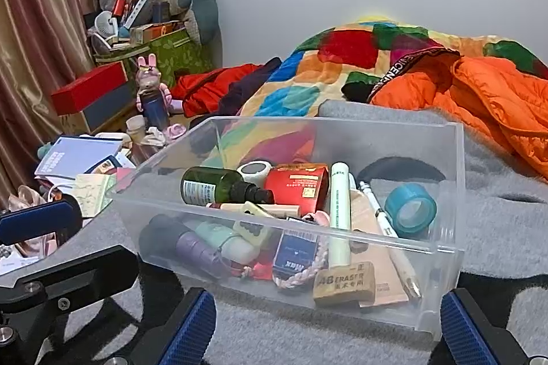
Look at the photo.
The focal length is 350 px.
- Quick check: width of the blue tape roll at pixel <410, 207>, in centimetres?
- 4 cm, roughly.
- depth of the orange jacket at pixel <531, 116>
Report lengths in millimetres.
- 452 mm, roughly.
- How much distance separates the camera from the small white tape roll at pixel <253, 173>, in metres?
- Roughly 0.34 m.
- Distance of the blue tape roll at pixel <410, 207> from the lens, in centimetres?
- It's roughly 26 cm from the lens.
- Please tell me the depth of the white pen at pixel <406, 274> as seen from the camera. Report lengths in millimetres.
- I'd estimate 179 mm.
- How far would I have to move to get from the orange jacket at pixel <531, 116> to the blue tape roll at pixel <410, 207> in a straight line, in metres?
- Looks like 0.33 m.
